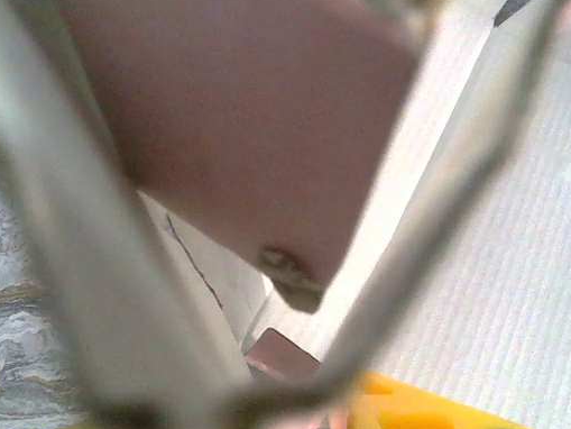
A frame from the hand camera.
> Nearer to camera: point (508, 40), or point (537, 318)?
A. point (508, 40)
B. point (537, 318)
B
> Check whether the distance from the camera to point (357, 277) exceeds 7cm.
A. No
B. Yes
B
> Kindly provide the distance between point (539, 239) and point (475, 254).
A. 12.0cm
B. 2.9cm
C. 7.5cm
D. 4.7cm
B
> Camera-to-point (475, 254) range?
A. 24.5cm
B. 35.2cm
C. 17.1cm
C
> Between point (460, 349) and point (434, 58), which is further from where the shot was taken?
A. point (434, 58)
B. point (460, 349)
A
